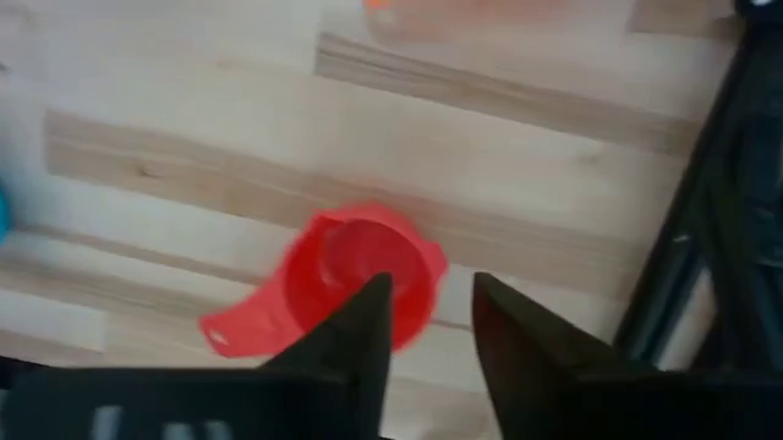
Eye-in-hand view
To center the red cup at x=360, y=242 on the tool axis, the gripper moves 1.3 in to the left and 1.5 in down.
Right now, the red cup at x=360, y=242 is 5.1 in from the gripper tips.
